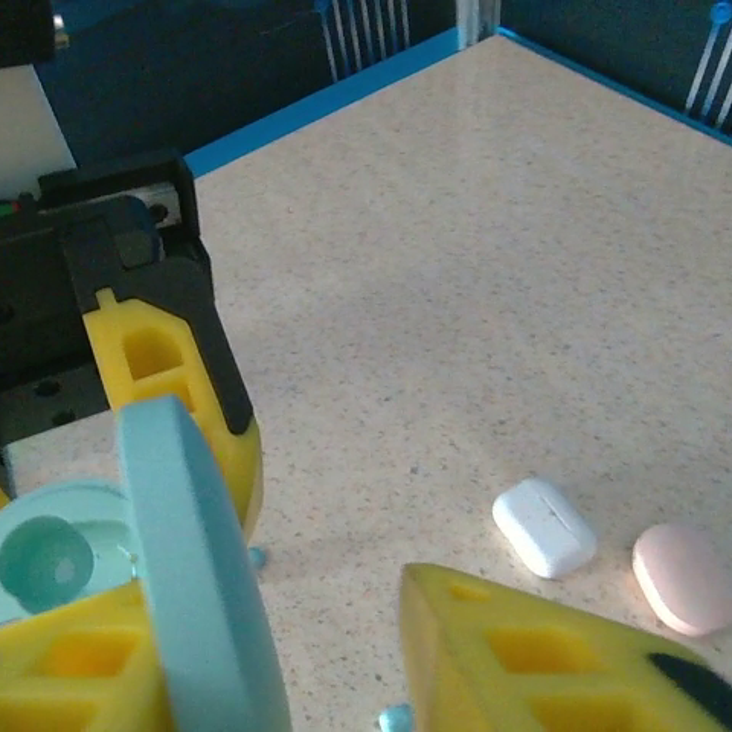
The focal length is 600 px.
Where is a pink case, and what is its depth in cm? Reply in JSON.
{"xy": [687, 586], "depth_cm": 32.0}
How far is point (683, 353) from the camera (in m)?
0.430
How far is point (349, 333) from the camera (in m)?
0.511
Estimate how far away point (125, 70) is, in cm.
66.7
